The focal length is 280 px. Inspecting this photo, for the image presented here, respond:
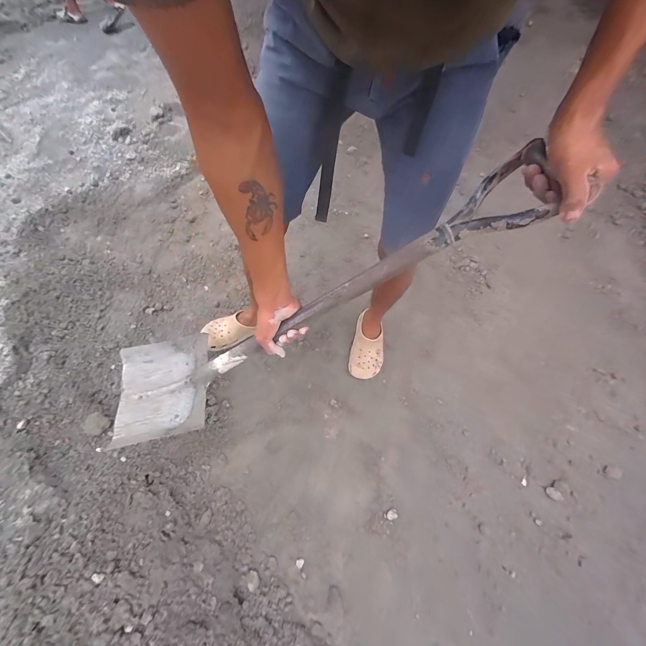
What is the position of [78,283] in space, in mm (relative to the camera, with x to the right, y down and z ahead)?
(-999, -162, 1165)

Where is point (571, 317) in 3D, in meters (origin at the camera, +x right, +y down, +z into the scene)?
(1.076, -0.024, 1.232)

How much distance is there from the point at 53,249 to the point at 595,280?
8.020ft

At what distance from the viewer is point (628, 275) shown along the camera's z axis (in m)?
1.297

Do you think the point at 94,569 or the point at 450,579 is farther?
the point at 450,579

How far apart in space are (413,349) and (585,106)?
0.851 metres

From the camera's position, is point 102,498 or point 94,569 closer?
point 94,569

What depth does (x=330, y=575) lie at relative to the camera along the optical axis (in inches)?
31.82

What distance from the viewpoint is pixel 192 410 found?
2.022ft

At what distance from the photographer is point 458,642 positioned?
756 mm

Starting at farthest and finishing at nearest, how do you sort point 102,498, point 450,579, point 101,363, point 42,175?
1. point 42,175
2. point 101,363
3. point 450,579
4. point 102,498

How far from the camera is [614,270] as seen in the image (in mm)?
1312

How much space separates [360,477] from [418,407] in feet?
1.017

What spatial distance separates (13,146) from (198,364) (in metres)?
2.309

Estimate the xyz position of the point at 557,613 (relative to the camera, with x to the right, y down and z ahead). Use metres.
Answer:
(0.637, 0.790, 0.775)

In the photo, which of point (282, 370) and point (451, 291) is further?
point (451, 291)

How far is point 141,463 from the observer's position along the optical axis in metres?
0.817

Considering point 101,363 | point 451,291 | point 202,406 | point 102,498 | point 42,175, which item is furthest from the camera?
point 42,175

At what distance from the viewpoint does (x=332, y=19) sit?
1.207 ft

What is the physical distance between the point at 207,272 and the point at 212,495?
0.853 m

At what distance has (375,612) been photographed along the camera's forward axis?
762mm

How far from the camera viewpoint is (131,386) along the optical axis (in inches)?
26.31

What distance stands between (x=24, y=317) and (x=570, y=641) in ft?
6.330
